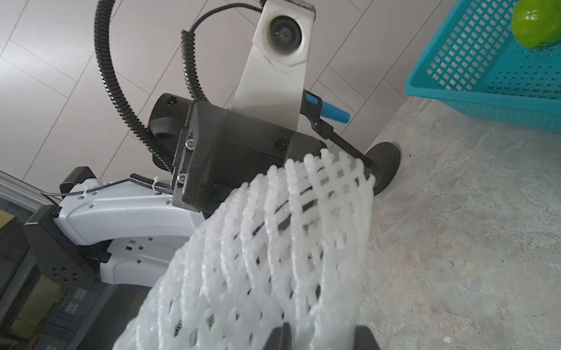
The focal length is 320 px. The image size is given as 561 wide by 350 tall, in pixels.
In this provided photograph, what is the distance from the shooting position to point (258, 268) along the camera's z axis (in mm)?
108

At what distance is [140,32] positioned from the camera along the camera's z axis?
0.663m

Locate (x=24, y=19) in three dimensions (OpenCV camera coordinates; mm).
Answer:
(-470, -275, 649)

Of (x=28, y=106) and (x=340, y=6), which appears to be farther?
(x=28, y=106)

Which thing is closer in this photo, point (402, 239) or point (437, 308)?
point (437, 308)

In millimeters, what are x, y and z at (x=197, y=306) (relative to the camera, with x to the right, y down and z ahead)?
(-27, 41, 114)

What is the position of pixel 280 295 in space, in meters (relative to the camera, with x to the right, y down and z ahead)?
(0.001, 0.035, 0.101)

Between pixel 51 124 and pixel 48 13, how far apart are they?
206 mm

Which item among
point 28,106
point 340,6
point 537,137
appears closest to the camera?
point 537,137

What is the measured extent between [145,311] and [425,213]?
43.6 centimetres

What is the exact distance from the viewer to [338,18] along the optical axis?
25.82 inches

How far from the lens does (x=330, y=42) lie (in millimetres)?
676

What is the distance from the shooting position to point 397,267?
1.524 ft

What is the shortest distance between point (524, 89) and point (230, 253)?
1.592ft

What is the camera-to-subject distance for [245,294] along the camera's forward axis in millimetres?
109

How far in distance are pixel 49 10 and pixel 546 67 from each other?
84.5 cm

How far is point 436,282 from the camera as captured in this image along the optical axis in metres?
0.395

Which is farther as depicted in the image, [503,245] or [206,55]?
[206,55]

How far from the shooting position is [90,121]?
0.728 metres

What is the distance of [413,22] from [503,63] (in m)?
0.256

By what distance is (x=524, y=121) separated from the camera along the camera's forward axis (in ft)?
1.163

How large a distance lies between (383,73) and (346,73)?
87mm

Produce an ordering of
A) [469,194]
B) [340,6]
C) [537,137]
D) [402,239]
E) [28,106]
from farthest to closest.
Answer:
[28,106] > [340,6] > [402,239] > [469,194] > [537,137]
